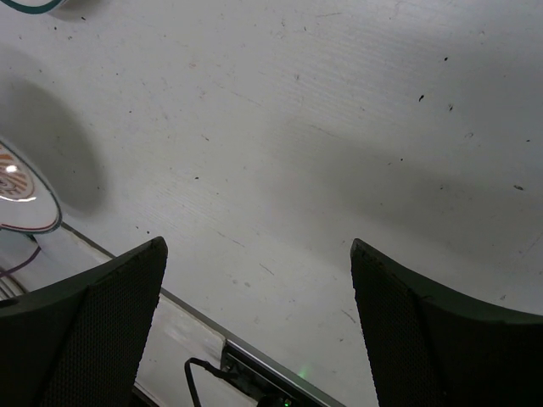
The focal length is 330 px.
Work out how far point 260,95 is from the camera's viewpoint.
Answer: 20.7cm
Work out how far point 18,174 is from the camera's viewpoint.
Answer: 34.1cm
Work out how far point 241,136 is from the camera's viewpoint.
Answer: 23.2cm
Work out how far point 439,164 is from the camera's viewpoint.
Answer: 17.4cm
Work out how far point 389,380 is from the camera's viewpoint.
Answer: 9.8cm
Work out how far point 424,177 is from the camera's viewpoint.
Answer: 18.2cm
